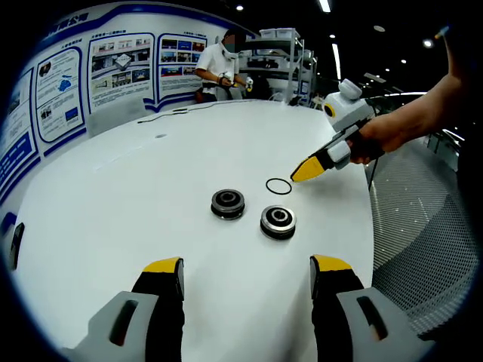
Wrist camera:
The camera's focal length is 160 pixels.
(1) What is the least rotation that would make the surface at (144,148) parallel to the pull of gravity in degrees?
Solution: about 90°
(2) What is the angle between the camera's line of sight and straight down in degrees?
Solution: about 56°
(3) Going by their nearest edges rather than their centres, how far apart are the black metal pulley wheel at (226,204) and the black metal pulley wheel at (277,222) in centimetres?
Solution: about 2.4cm
